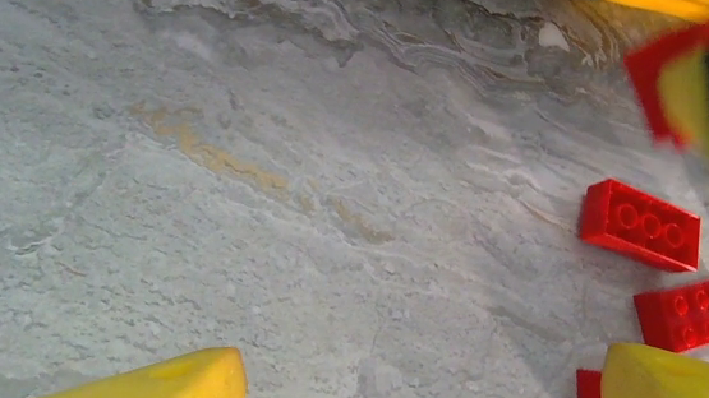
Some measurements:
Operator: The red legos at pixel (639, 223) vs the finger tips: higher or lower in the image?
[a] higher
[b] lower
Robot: a
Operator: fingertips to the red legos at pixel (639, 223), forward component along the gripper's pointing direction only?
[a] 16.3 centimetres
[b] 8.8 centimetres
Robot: a
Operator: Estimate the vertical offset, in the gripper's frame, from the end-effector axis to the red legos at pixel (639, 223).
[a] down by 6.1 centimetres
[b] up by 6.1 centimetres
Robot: a
